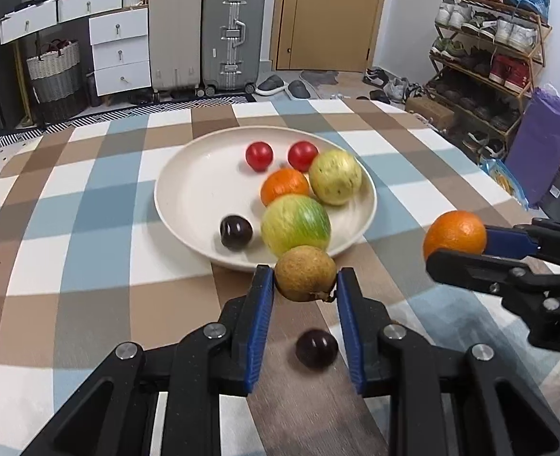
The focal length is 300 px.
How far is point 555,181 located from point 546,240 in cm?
142.8

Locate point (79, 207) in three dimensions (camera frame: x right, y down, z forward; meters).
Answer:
(-0.204, -0.015, 0.248)

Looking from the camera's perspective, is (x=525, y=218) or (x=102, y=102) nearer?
(x=525, y=218)

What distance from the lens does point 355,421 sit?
0.467ft

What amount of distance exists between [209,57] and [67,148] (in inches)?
54.45

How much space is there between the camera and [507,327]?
180mm

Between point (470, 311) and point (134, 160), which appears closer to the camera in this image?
point (470, 311)

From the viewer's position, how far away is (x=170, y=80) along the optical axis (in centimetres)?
145.1

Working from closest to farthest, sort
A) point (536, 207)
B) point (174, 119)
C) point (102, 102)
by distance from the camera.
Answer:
1. point (174, 119)
2. point (536, 207)
3. point (102, 102)

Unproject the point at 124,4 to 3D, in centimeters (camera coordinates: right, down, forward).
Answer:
(-86.1, -112.5, 104.6)

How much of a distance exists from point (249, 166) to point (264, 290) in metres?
0.217

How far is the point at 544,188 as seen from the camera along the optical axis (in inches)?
37.86

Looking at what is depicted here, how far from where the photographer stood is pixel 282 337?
7.18 inches

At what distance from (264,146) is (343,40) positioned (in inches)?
91.10

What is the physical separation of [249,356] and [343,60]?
2.581 meters

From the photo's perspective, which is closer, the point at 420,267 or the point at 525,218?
the point at 420,267

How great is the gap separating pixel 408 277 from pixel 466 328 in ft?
0.215

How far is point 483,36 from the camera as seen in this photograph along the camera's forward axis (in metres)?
0.959

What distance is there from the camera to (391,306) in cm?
20.1

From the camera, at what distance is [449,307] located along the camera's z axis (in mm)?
199

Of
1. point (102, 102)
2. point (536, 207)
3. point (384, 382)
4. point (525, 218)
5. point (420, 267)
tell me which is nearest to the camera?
point (384, 382)

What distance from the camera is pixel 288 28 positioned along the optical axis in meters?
1.837

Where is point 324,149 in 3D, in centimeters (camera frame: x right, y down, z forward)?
(4.9, -8.5, 31.2)
